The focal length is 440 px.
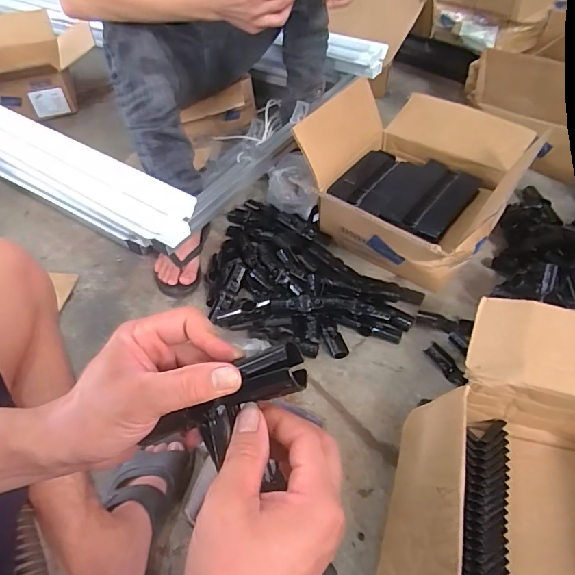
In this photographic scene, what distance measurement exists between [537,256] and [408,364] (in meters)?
0.37

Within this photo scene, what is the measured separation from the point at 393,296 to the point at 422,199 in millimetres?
240

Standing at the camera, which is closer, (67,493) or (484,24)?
(67,493)

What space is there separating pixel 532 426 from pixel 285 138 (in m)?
0.77

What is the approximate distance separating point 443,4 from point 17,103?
1351 mm

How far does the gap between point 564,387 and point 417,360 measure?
25.0 centimetres

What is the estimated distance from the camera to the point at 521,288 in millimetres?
810

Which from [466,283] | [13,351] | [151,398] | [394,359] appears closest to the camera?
[151,398]

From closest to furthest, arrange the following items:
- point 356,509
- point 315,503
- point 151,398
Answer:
point 315,503 < point 151,398 < point 356,509

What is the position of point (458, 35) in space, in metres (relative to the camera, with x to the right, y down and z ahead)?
(0.508, -0.745, 1.309)

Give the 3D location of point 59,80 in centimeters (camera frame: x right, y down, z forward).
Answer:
(-71.8, -65.1, 139.1)

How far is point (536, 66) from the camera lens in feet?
3.80

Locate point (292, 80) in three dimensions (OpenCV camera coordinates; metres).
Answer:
(0.013, -0.526, 1.124)

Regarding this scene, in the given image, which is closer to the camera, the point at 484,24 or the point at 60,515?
the point at 60,515

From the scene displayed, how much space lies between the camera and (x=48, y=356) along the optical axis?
0.52m

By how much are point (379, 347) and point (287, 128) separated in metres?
0.57

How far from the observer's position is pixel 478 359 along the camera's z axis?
2.270 ft

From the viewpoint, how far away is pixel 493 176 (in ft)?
3.23

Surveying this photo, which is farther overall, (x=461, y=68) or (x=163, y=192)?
(x=461, y=68)

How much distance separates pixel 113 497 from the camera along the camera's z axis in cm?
62.8

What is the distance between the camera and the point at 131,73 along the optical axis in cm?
82.5

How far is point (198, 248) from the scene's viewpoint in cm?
96.2

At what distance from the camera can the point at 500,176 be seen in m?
0.97
